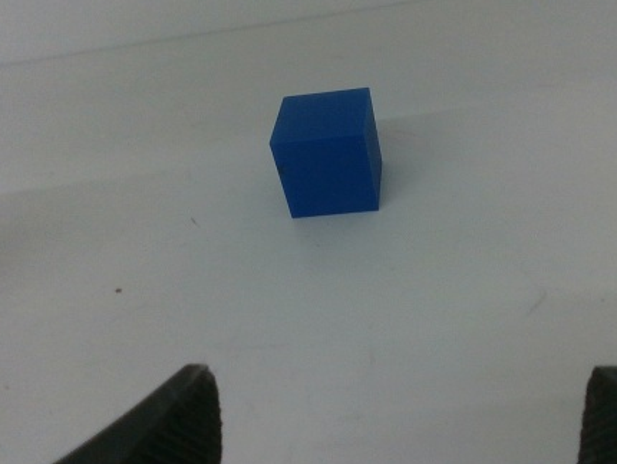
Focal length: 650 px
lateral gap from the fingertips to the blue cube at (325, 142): 2.8 cm to the left
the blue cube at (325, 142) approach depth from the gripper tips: 22.9 cm
